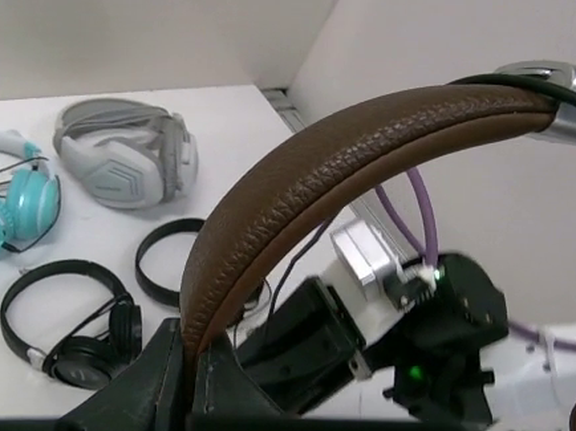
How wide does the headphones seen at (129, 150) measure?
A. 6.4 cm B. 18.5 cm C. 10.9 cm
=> B.
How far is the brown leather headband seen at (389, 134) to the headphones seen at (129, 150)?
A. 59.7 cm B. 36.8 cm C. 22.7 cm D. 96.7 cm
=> A.
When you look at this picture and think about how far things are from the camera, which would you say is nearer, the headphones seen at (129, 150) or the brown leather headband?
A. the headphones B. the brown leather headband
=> B.
